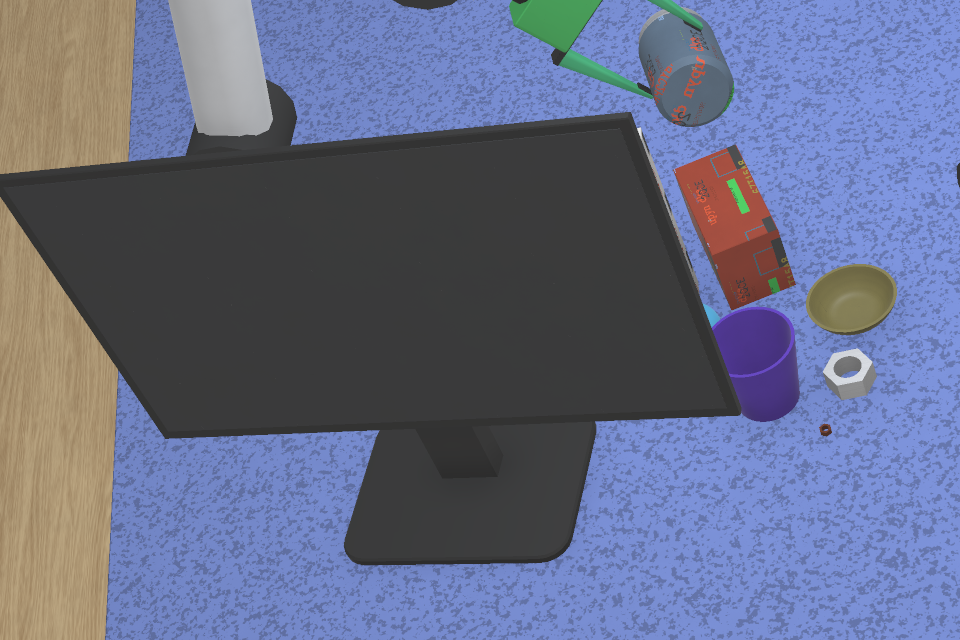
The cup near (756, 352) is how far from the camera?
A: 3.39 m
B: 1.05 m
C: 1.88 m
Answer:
C
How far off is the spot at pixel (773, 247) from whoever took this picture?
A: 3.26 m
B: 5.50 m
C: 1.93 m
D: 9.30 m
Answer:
C
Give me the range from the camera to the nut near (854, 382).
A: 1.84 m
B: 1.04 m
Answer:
A
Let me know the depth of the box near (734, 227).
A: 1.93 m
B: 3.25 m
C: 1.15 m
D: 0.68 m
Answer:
A
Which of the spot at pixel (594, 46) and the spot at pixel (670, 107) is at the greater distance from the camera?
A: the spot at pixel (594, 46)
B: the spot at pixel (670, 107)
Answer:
A
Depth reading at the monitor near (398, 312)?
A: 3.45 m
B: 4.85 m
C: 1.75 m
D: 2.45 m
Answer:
C
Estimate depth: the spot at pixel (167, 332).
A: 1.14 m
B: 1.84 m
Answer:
B
